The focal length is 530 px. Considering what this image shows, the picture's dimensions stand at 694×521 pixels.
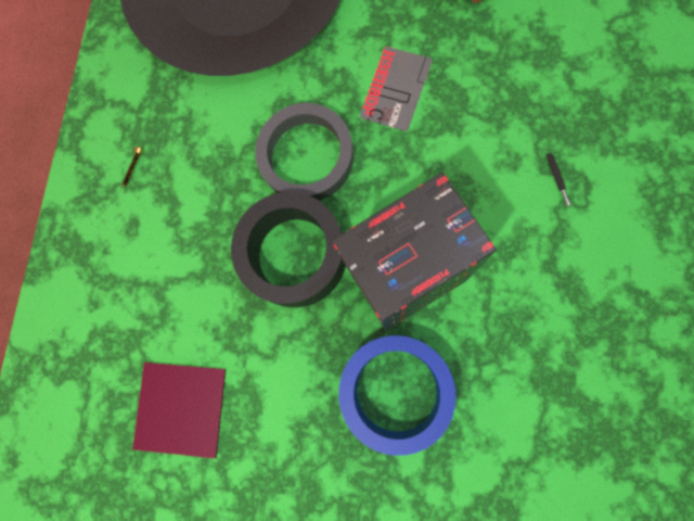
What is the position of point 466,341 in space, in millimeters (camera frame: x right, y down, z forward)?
(116, 78, 515)

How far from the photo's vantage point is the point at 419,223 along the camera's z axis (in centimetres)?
36.9

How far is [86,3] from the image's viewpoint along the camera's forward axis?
94.2 cm

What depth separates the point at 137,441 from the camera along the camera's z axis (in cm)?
52.3

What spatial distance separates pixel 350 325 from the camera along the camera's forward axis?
1.731ft

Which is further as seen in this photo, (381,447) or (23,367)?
(23,367)

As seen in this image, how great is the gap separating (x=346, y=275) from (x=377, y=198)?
86mm

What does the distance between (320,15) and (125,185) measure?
279 millimetres

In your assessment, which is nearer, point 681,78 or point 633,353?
point 633,353

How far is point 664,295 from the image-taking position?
505 mm

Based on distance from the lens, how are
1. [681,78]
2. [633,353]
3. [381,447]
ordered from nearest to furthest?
[381,447] < [633,353] < [681,78]

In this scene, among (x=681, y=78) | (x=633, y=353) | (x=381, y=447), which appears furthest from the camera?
(x=681, y=78)

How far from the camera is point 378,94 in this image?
0.565 metres

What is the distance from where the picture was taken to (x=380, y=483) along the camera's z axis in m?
0.500

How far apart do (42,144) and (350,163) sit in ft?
2.048

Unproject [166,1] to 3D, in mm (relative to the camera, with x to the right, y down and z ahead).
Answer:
(-207, -297, 603)

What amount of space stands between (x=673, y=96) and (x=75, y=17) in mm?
927

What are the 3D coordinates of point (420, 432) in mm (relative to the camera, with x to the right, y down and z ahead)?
(64, 150, 463)

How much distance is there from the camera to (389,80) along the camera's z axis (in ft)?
1.860

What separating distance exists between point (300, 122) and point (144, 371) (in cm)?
30.5

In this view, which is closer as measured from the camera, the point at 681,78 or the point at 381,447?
the point at 381,447

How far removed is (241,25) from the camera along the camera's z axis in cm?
59.2

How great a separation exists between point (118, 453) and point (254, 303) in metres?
0.201
